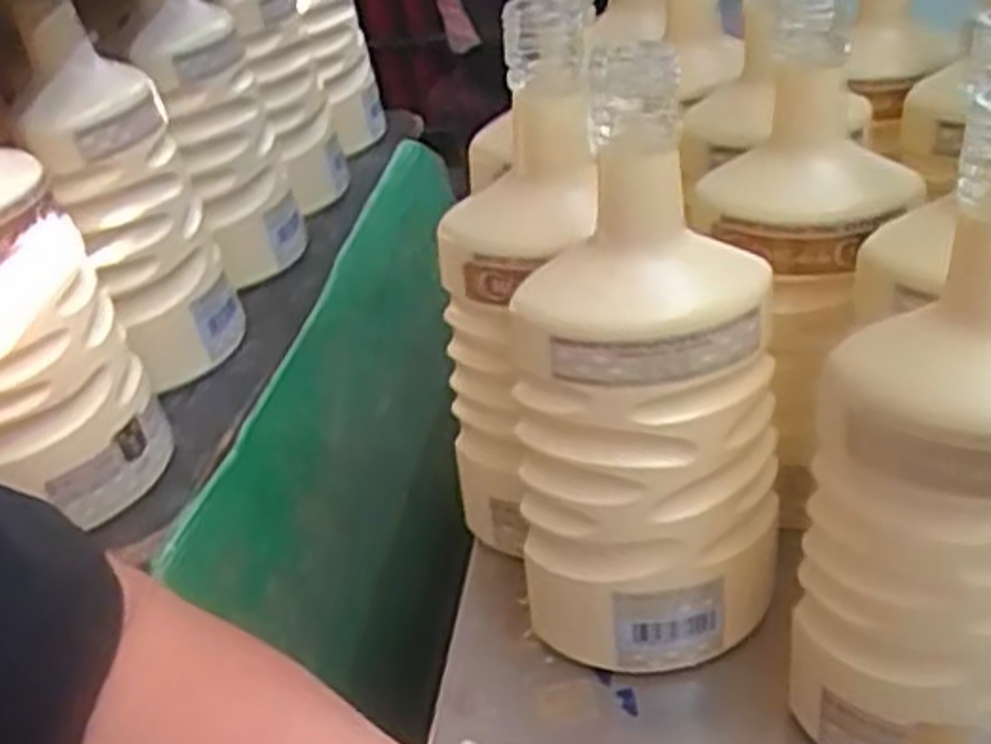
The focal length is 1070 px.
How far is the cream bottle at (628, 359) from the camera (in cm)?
41.3
